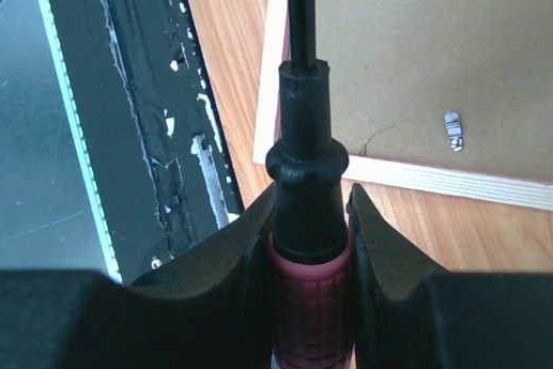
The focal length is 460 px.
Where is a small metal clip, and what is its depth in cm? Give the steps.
Position in the image: (451, 118)
Edges: (451, 112), (458, 150)
Size in the image = sqrt((458 - 451)^2 + (150 - 112)^2) = 39 px
Actual size ≈ 2.3 cm
Depth = focal length * actual size / size in the image = 460 * 2.3 / 39 = 27.1 cm
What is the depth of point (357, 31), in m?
0.28
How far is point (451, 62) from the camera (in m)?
0.27
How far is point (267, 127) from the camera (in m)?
0.30
